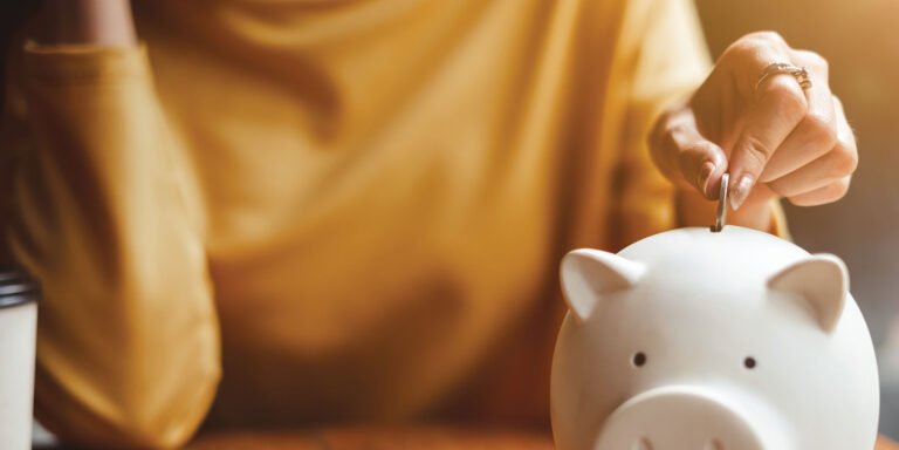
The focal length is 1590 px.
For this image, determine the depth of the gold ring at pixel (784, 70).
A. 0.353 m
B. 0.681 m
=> B
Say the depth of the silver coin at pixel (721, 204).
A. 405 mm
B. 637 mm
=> B
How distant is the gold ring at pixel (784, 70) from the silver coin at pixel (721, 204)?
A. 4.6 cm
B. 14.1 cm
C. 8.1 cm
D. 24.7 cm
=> C
